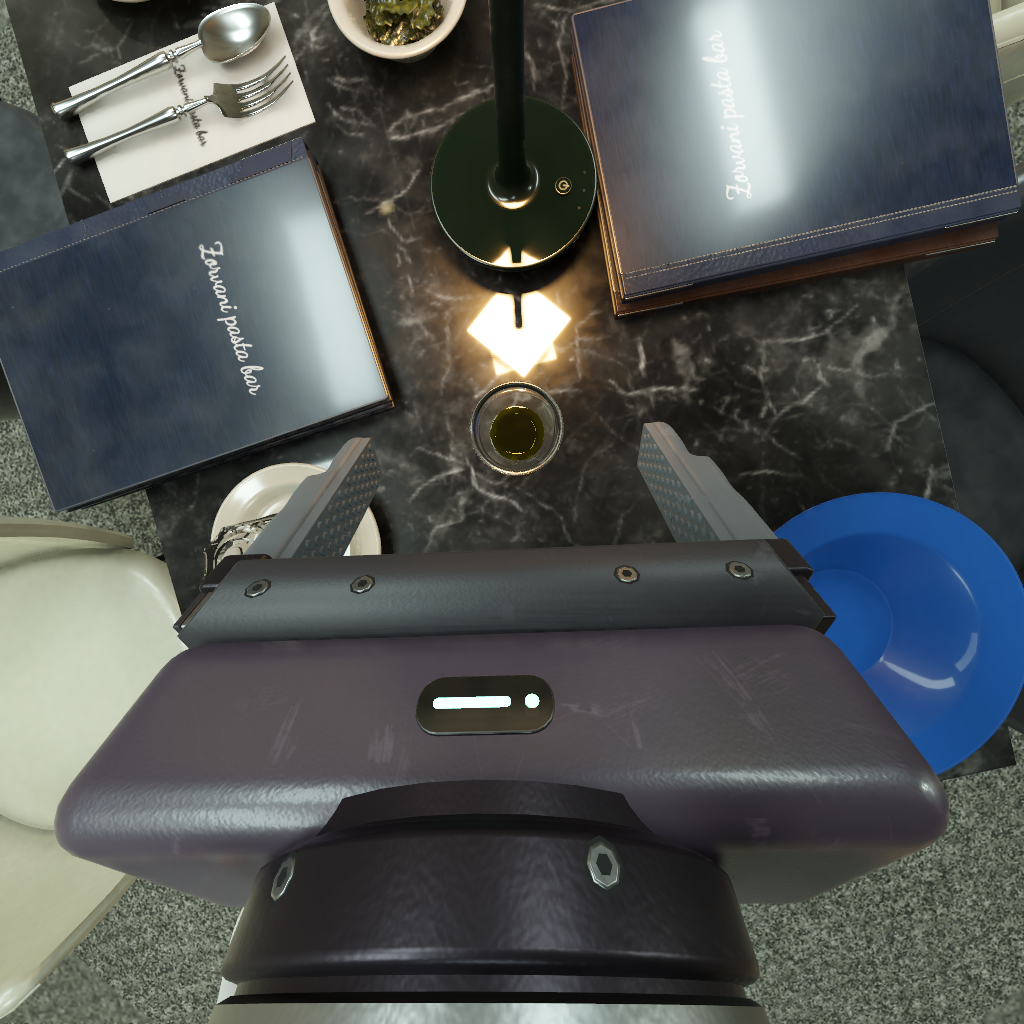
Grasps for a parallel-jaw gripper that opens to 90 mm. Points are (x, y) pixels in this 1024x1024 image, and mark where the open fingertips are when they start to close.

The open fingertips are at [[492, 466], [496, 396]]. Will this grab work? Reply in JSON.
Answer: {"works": false, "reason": "too_narrow"}

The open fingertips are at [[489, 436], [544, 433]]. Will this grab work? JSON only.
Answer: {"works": false, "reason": "too_narrow"}

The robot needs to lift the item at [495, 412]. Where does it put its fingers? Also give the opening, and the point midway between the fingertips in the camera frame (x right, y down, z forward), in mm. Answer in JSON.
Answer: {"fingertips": [[466, 441], [567, 428]], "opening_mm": 90, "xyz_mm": [4, -68, 337]}

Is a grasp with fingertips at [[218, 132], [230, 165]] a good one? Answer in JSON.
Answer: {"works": false, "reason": "misses"}

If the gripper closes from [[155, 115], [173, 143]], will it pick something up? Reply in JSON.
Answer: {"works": true}

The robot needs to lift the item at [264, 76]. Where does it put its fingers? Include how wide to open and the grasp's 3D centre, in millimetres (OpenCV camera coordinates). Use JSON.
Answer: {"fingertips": [[177, 94], [204, 143]], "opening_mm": 49, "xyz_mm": [-283, -346, 336]}

